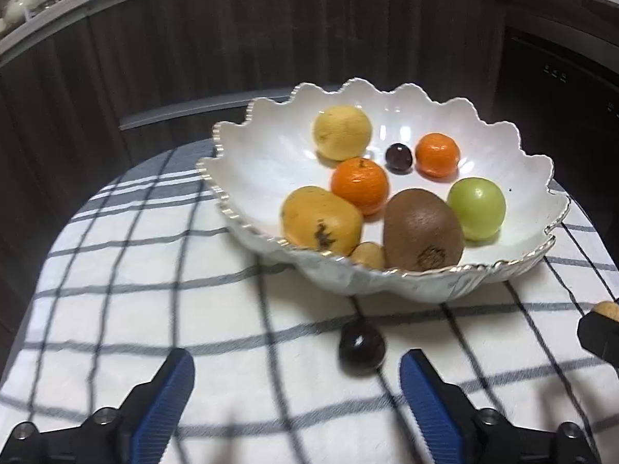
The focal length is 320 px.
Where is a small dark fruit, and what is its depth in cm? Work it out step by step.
Location: (361, 350)
Endpoints: (358, 372), (367, 321)
Size in the image = sqrt((367 - 358)**2 + (372 - 321)**2) = 52 px
Actual size ~ 2.8 cm
Depth = focal length * actual size / size in the image = 320 * 2.8 / 52 = 17.2 cm
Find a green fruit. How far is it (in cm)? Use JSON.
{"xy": [476, 201], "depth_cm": 19.6}
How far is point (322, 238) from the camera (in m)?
0.19
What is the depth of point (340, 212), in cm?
19.7
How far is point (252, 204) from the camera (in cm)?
23.7
